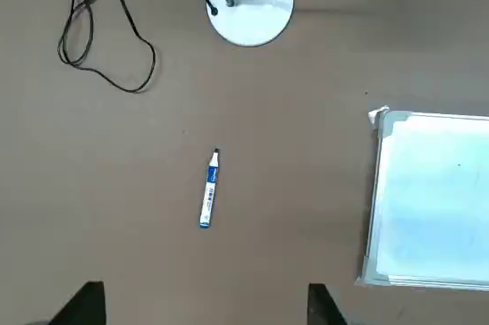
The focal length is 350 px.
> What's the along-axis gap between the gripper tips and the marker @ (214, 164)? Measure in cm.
43.2 centimeters.
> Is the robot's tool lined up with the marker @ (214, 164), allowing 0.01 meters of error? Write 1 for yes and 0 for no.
0
